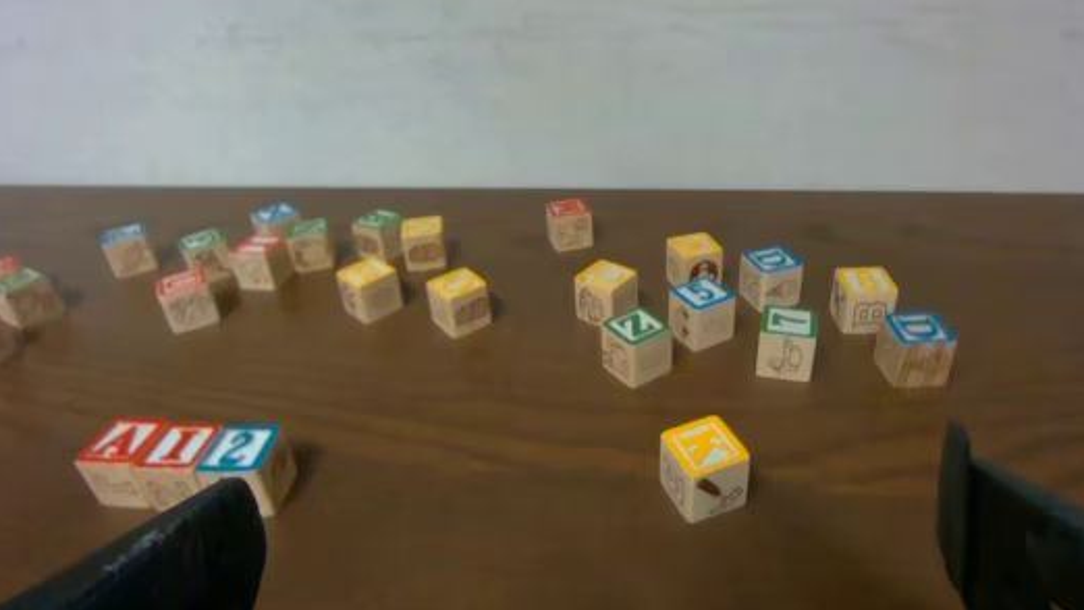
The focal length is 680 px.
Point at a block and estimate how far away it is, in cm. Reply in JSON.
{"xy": [702, 453], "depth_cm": 29.5}
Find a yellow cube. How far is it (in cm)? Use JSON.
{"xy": [457, 289], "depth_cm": 42.5}
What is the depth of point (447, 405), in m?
0.38
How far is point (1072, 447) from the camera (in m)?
0.33
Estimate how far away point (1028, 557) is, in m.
0.08
